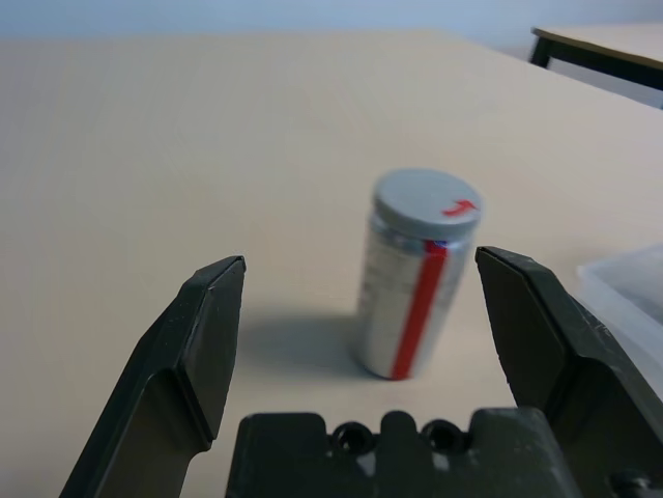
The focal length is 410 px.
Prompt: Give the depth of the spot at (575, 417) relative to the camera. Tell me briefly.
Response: From where the picture was taken, the spot at (575, 417) is about 8.0cm away.

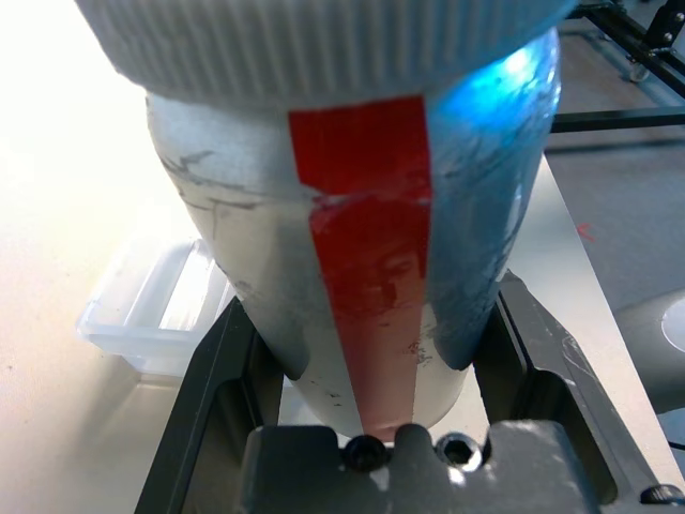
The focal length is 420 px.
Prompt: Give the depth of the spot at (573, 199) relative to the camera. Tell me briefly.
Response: From where the picture was taken, the spot at (573, 199) is about 108.5cm away.

